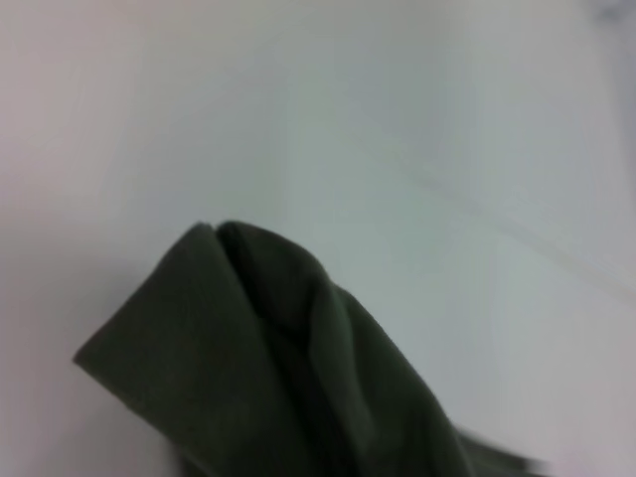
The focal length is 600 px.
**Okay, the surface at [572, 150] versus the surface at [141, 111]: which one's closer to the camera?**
The surface at [141, 111]

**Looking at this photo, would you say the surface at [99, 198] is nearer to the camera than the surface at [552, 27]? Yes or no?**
Yes

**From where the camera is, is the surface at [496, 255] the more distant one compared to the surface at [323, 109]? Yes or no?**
Yes

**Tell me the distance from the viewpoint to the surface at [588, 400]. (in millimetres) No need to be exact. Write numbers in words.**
Six hundred forty-two millimetres

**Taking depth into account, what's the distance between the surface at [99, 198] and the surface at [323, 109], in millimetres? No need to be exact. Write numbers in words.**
Two hundred eleven millimetres

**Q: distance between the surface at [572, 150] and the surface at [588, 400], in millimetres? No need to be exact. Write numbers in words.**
Three hundred seventy-six millimetres

